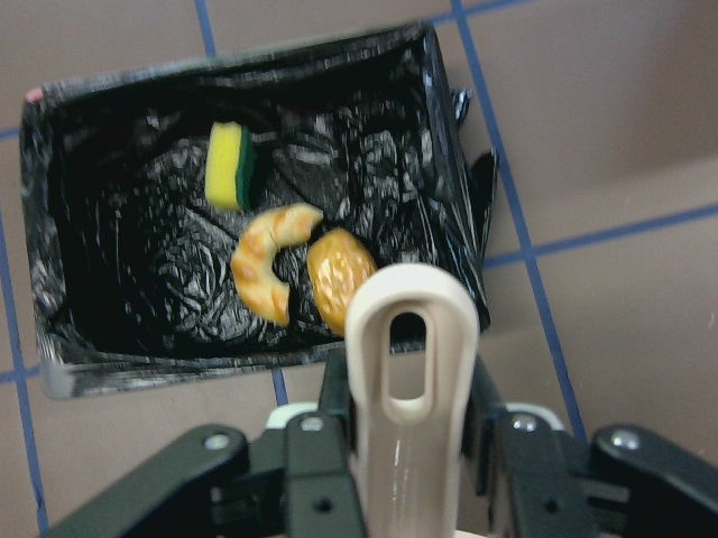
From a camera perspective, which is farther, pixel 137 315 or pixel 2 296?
pixel 2 296

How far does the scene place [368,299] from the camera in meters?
0.123

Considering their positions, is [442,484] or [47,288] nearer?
[442,484]

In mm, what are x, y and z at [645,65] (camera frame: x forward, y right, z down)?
(484, 264, -189)

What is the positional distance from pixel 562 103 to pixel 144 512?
19.53 inches

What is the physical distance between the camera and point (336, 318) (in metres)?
0.427

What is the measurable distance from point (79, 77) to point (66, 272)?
0.815ft

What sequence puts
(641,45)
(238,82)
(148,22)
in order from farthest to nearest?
1. (148,22)
2. (641,45)
3. (238,82)

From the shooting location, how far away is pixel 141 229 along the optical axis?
0.471 metres

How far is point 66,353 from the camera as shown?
1.246ft

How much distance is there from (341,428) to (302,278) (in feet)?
1.143

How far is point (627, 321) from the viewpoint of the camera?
44.5 cm

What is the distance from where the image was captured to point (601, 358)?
0.441 metres

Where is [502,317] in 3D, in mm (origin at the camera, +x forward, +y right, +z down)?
(453, 120, 44)

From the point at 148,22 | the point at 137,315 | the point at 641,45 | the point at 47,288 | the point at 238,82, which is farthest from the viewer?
the point at 148,22

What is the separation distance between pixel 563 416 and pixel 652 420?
72 millimetres

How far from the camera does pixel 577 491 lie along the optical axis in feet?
0.282

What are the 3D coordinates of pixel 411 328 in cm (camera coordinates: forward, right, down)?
(38.9, 3.5, 4.6)

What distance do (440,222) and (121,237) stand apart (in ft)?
0.934

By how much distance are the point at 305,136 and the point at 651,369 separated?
35.9 centimetres

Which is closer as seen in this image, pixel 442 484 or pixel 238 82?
pixel 442 484

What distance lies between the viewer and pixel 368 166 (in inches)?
17.76

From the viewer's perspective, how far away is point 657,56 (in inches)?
19.09
